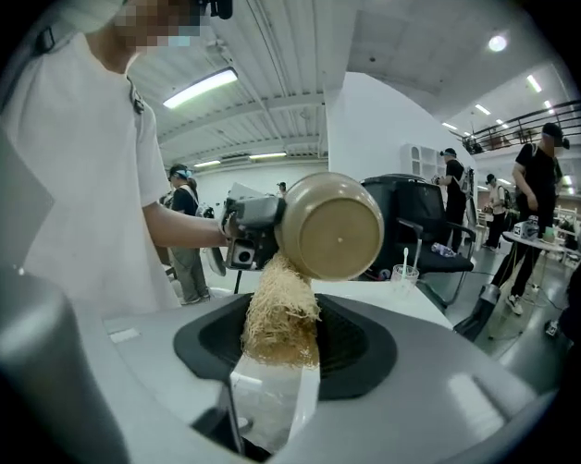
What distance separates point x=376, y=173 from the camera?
2.23 m
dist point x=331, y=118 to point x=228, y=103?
1.86 m
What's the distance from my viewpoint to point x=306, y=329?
0.08 m
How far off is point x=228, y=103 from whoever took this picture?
1.81 m
